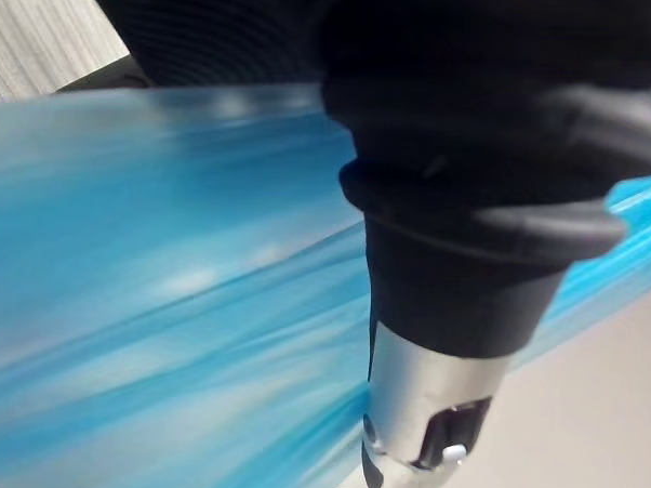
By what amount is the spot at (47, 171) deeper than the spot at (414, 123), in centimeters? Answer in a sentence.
The depth of the spot at (47, 171) exceeds that of the spot at (414, 123) by 4.3 cm.

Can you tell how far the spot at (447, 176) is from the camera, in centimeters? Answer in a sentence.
The distance between the camera and the spot at (447, 176) comes out to 6.8 cm.

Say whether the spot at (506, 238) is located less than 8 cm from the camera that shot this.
Yes.

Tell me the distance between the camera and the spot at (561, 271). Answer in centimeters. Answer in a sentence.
The estimated depth of the spot at (561, 271) from the camera is 7.8 cm.

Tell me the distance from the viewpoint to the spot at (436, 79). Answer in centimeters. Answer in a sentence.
The distance between the lens and the spot at (436, 79) is 6.1 cm.

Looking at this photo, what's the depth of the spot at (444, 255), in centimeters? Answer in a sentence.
The camera sees the spot at (444, 255) at a depth of 7.5 cm.

